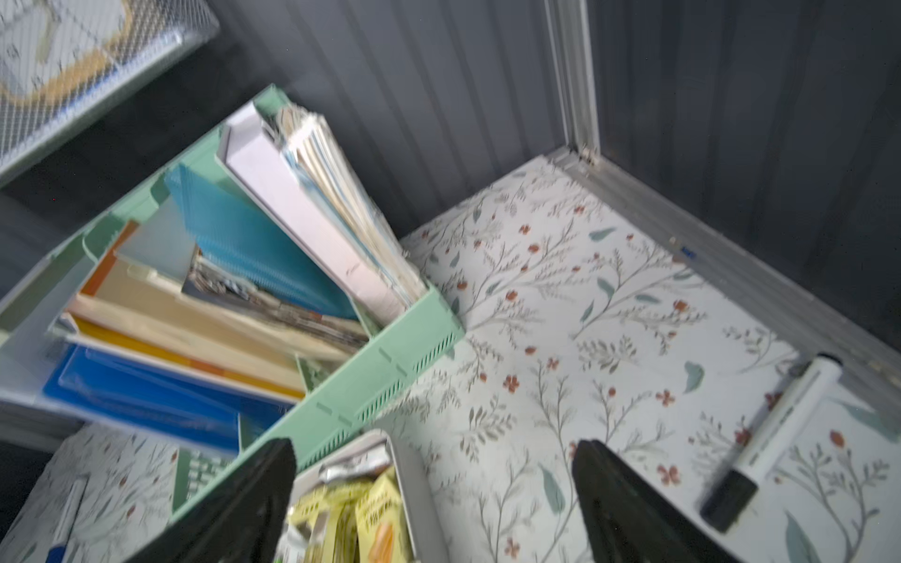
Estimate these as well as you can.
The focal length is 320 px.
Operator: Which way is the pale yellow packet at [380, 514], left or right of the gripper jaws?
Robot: left
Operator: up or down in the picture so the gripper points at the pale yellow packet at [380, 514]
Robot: down
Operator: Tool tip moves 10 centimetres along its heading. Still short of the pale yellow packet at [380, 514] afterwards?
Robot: no
